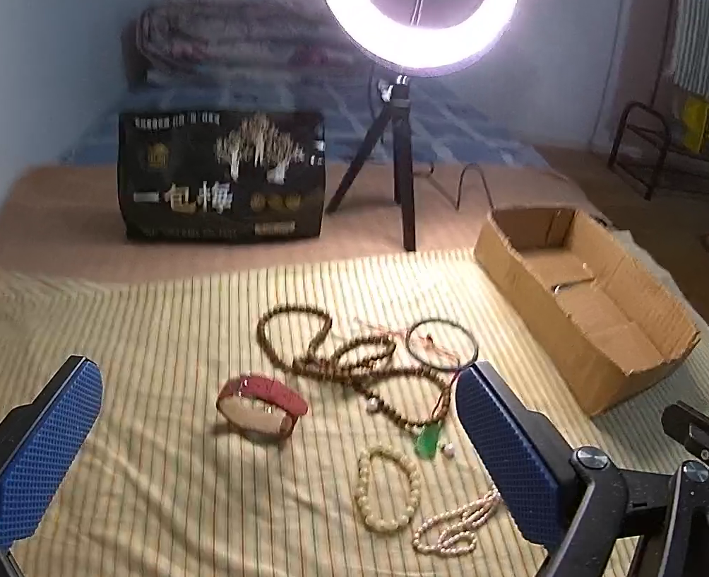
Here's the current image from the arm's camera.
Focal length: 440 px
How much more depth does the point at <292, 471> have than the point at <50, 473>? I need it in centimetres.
21.3 cm
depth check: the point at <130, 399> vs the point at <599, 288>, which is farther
The point at <599, 288>
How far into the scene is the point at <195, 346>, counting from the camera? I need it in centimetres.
35.4 cm
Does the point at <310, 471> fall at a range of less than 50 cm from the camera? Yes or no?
Yes
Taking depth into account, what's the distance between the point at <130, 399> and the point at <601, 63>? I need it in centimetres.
237.4 cm
